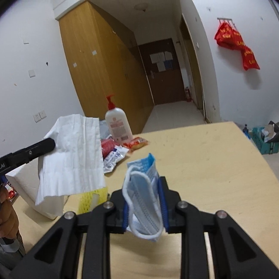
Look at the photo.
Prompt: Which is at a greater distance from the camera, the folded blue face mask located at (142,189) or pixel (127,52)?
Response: That's pixel (127,52).

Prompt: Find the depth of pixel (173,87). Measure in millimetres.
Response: Roughly 3746 millimetres.

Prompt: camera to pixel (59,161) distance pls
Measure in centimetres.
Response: The depth is 14.7 centimetres.

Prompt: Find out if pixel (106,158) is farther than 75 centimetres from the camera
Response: no

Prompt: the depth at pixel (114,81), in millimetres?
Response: It's 1694 millimetres away.

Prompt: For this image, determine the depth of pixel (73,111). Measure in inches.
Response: It's about 65.1 inches away.

